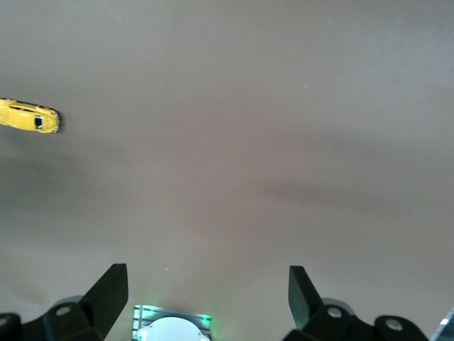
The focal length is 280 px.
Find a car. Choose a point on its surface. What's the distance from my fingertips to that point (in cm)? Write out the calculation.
Where the fingertips would meet: pixel (210, 271), depth ≈ 16.4 cm
Car: pixel (30, 116), depth ≈ 48.4 cm
Ahead = object depth - fingertip depth = 48.4 - 16.4 = 32.0 cm
Right of the fingertips ≈ -34.3 cm
Down from the fingertips ≈ -15.7 cm
Straight-line distance = √(ahead² + right² + down²) = √(32.0² + (-34.3)² + (-15.7)²) = 49.5 cm
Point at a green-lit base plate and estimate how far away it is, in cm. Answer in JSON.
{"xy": [148, 313], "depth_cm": 69.2}
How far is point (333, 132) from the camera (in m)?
0.51
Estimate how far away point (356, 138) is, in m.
0.51
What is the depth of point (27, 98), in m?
0.50
